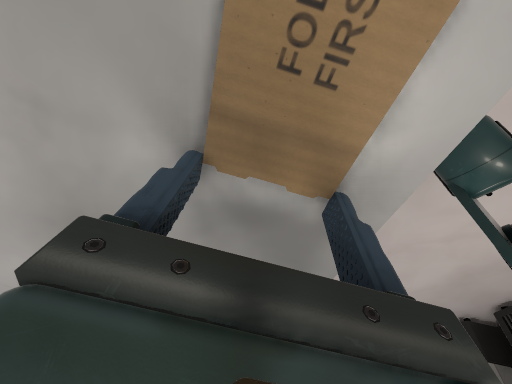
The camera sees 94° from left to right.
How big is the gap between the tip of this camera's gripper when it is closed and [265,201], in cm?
2.5

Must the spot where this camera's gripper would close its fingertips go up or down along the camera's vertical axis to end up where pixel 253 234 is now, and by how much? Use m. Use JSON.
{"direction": "down", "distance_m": 0.041}

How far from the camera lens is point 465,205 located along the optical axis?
15.38 inches

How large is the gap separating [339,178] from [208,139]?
80mm

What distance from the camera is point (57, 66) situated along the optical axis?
4.99 inches

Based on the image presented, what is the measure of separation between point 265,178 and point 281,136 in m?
0.030

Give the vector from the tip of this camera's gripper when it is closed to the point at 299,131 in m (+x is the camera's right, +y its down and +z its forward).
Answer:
(0.017, -0.028, -0.027)

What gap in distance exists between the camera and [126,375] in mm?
38

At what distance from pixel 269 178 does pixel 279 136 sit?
0.029 m

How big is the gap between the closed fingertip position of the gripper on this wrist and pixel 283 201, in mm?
27

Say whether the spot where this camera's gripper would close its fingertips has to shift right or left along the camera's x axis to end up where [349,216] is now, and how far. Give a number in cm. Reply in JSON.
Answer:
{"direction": "right", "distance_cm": 4.4}

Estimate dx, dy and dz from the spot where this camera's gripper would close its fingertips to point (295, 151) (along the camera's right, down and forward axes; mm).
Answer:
(16, -19, -20)

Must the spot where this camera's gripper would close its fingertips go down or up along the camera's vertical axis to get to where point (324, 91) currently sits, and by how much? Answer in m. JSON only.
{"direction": "up", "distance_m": 0.043}

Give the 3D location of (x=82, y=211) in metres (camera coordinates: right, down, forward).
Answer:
(-0.156, 0.018, 0.212)

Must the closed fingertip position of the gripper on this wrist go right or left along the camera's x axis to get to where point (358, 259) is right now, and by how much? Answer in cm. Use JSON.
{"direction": "right", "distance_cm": 3.8}

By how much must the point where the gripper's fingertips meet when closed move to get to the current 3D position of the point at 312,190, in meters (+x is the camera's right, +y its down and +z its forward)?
(0.029, 0.003, -0.003)

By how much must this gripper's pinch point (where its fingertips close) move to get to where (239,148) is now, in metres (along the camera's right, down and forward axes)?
(-0.016, -0.021, -0.016)

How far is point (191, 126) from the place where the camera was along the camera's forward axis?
14.1 centimetres

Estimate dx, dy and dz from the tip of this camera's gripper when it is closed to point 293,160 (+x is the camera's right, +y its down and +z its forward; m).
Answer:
(0.015, -0.014, -0.016)

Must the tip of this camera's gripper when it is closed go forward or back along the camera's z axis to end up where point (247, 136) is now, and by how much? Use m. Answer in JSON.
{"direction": "back", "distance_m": 0.022}
